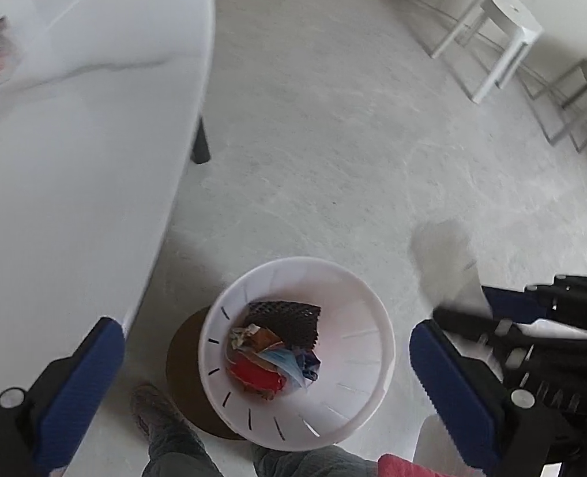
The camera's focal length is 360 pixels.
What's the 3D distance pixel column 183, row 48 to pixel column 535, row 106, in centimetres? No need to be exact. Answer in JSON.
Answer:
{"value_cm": 188}
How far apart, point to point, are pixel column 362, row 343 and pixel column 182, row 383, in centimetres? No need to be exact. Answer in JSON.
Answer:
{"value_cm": 37}
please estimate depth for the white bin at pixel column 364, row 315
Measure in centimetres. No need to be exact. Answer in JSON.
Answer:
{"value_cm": 49}
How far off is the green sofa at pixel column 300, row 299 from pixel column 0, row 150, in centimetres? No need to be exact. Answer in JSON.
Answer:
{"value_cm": null}
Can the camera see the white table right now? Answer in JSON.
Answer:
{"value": true}
